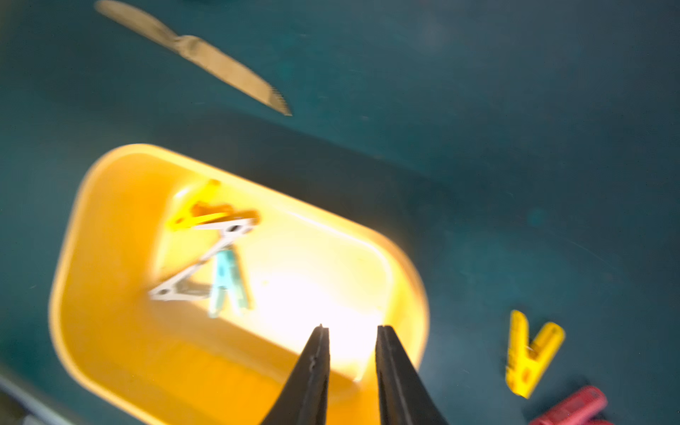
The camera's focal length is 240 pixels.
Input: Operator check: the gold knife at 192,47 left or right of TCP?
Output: left
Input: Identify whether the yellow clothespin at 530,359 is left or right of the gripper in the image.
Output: right
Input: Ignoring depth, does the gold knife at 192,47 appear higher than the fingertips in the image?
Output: yes
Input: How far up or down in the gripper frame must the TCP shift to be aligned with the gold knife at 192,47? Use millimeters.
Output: 116 millimeters up
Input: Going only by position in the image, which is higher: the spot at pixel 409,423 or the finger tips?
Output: the finger tips
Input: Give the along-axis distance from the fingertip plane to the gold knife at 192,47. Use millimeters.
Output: 208 millimeters
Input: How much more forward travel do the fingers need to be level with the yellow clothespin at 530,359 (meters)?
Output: 0.055 meters
